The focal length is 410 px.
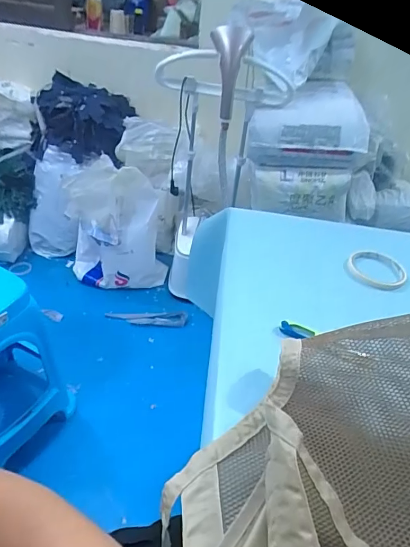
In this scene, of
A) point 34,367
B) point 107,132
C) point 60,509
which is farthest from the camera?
point 107,132

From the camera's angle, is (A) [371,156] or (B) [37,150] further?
(B) [37,150]

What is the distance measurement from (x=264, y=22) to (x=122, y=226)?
92.0 cm

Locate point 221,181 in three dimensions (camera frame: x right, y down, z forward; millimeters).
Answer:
(67, -369, 1661)

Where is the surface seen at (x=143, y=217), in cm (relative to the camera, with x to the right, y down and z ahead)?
(-23.2, -21.2, 156.5)

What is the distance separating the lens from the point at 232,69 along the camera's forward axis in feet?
4.24

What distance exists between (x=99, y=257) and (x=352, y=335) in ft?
4.74

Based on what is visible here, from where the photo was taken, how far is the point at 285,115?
136.0cm

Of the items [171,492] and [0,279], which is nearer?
[171,492]

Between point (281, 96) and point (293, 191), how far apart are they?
1.022 feet

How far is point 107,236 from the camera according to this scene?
161.5 cm

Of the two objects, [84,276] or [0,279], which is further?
[84,276]

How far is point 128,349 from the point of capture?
4.946 feet

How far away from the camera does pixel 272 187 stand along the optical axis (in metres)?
1.47

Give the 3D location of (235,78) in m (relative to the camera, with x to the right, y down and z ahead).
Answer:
(0.098, -0.615, 1.305)

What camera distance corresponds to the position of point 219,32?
3.889ft

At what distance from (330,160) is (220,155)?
38.0cm

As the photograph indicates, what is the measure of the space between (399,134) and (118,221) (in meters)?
1.16

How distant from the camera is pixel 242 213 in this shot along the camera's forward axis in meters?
0.78

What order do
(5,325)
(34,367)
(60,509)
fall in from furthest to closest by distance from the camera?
(34,367)
(5,325)
(60,509)

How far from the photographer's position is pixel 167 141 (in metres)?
1.72

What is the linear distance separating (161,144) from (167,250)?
0.51m

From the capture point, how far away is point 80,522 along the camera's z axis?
0.30m
